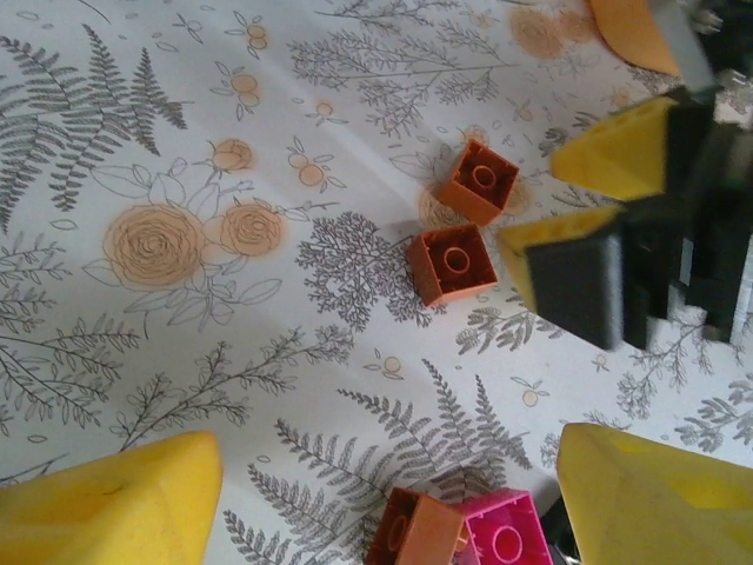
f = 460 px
Compute the left/right, up/down and forward/back components of the move to the brown lego @ (x=477, y=188), in the hand frame.
Right 0.047 meters, then up 0.013 meters, then forward 0.164 meters.
From the wrist cam's point of view, where is the pink lego @ (x=502, y=524) relative to the gripper's aim, horizontally and vertically?
Right 0.047 meters, then down 0.095 meters.
